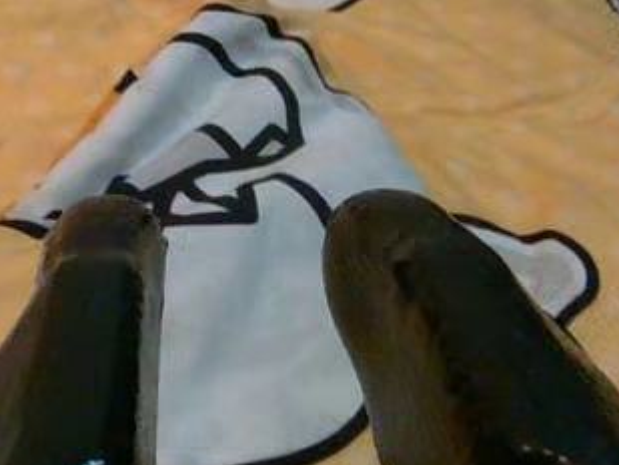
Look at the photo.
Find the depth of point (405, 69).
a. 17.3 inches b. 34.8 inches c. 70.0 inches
a
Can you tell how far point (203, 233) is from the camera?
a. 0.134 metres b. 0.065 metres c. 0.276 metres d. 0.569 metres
c
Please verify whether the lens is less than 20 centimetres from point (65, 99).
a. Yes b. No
b
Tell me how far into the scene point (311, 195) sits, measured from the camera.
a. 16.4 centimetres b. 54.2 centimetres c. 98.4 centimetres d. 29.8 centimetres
d
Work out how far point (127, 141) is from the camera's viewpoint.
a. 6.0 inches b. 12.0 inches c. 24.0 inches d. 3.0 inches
b
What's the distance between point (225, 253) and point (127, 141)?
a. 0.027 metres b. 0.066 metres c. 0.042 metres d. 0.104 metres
b
